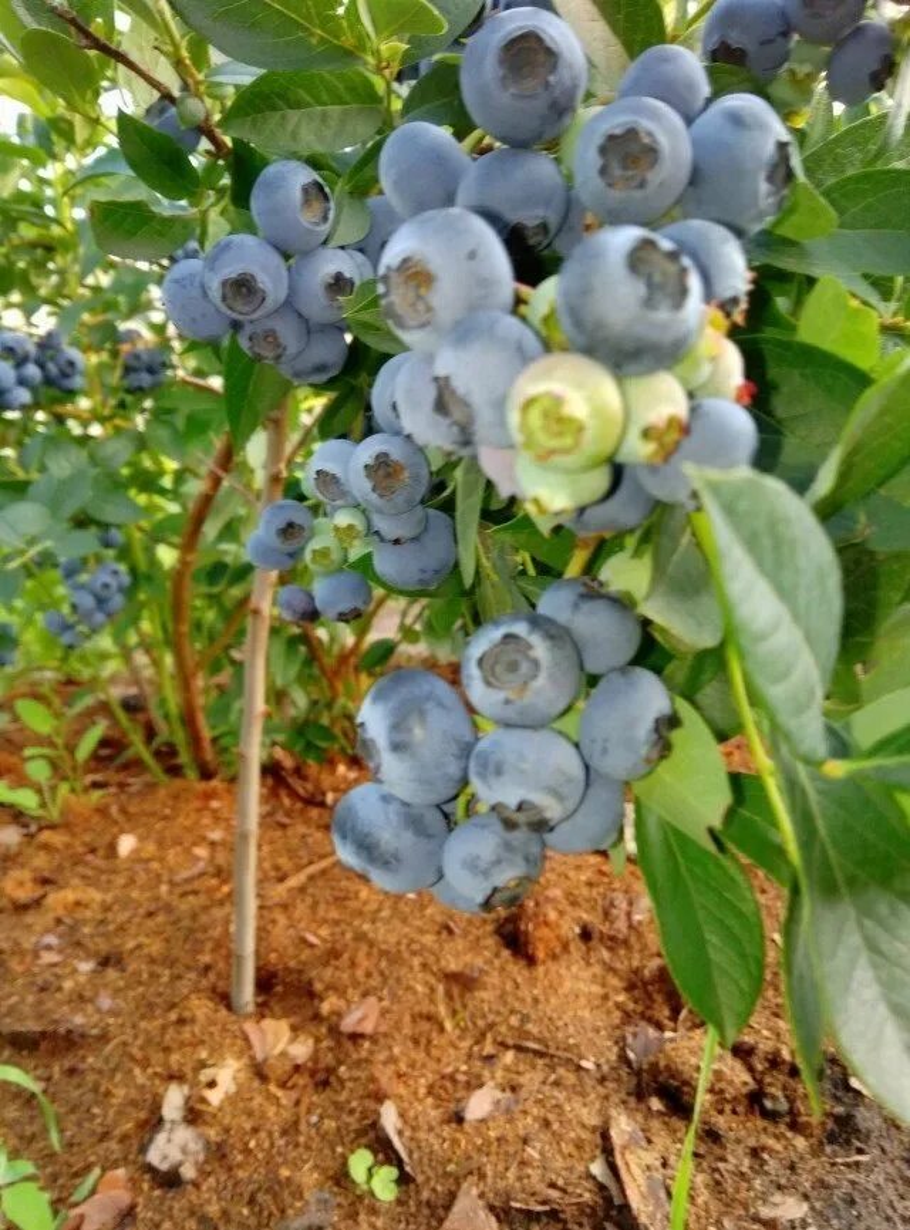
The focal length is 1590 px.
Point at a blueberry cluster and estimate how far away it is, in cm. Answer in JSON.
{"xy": [511, 765], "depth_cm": 22.9}
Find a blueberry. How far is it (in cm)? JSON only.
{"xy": [632, 300], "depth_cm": 18.0}
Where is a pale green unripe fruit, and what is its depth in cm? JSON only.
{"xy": [566, 413], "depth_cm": 18.0}
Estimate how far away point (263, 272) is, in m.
0.30
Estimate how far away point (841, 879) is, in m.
0.22
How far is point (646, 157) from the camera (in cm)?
20.0
